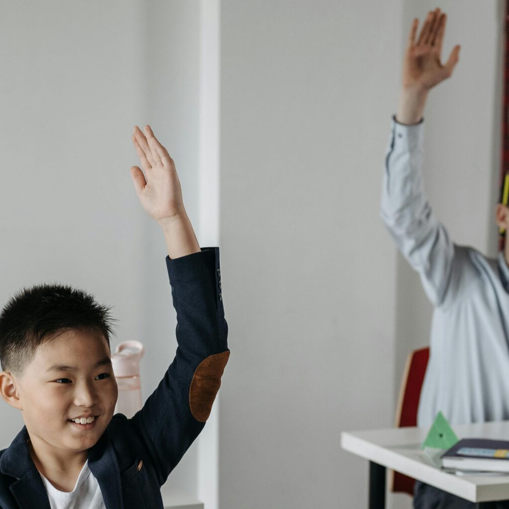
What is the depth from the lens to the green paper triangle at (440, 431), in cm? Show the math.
Opposite edges: (442, 412), (424, 449)
Physical span parallel to the image plane ≈ 9.4 cm
Apparent span = √((442 - 424)² + (449 - 412)²) = 41 px
Focal length ≈ 1190 px
Distance = focal length × physical span / apparent span = 1190 × 9.4 / 41 = 272.8 cm
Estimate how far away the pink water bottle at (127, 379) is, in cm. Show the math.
Opposite edges: (128, 340), (127, 417)
Physical span parallel to the image plane ≈ 17.8 cm
Apparent span = √((128 - 127)² + (417 - 340)²) = 77 px
Distance = focal length × physical span / apparent span = 1190 × 17.8 / 77 = 275.1 cm
